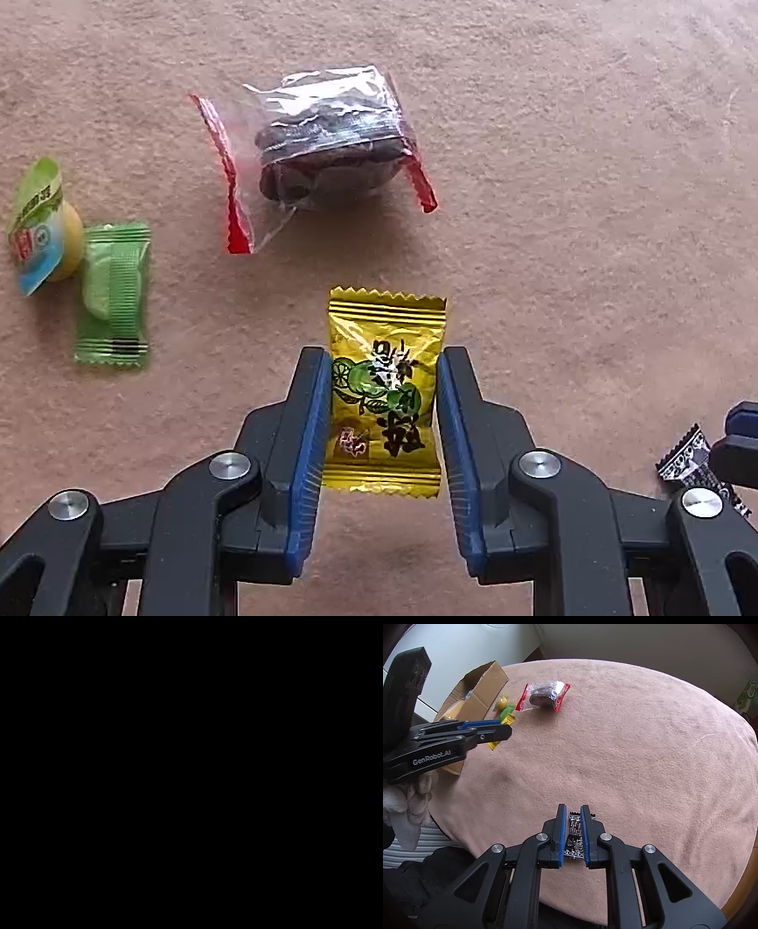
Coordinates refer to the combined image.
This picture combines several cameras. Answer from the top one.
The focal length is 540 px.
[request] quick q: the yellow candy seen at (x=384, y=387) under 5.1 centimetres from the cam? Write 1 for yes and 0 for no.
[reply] 0
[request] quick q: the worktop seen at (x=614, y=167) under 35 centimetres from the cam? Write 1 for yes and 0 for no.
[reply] 1
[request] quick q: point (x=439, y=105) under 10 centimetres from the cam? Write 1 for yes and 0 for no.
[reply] 0
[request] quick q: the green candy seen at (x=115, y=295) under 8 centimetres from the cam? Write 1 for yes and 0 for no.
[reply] 0
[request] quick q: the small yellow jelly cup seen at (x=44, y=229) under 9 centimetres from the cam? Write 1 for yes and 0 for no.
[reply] 0
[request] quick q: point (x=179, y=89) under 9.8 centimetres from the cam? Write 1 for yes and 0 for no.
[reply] 0
